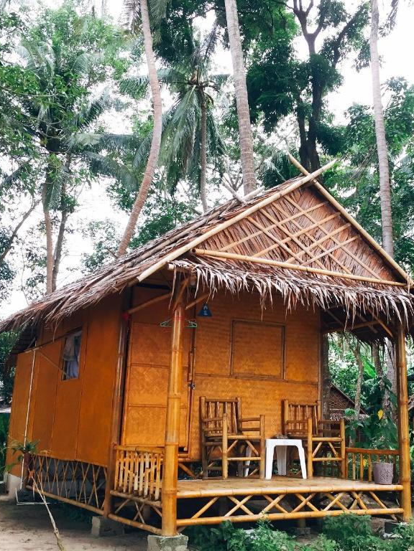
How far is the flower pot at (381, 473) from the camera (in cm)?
649.2
